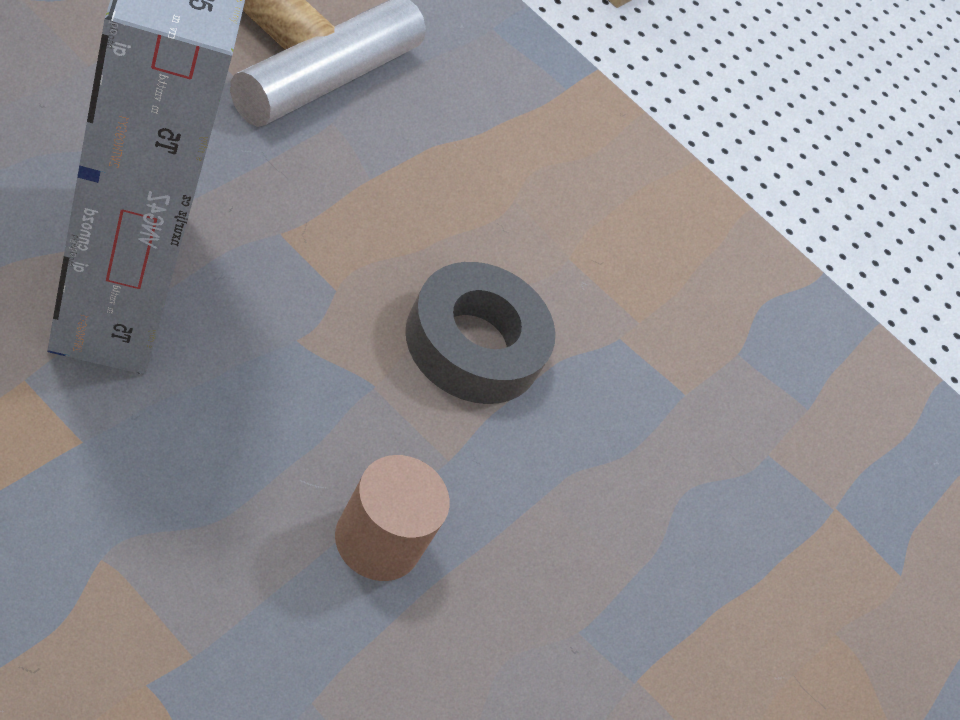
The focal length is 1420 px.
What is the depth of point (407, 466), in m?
0.545
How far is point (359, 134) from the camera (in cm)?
69.1
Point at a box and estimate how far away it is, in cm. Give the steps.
Position in the image: (139, 173)
Opposite edges: (80, 161), (195, 187)
Span in the image = √((195 − 80)² + (187 − 161)²) = 118 px
Physical span ≈ 3.9 cm
Distance from the camera = focal length × physical span / span in the image = 1420 × 3.9 / 118 = 46.9 cm
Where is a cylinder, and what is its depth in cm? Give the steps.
Position in the image: (391, 517)
Opposite edges: (362, 575), (422, 462)
Span in the image = √((422 − 362)² + (575 − 462)²) = 128 px
Physical span ≈ 5.0 cm
Distance from the camera = focal length × physical span / span in the image = 1420 × 5.0 / 128 = 55.5 cm
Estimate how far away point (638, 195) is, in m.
0.733
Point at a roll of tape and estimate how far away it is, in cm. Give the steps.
Position in the image: (471, 360)
Opposite edges: (418, 296), (540, 369)
Span in the image = √((540 − 418)² + (369 − 296)²) = 142 px
Physical span ≈ 6.2 cm
Distance from the camera = focal length × physical span / span in the image = 1420 × 6.2 / 142 = 62.0 cm
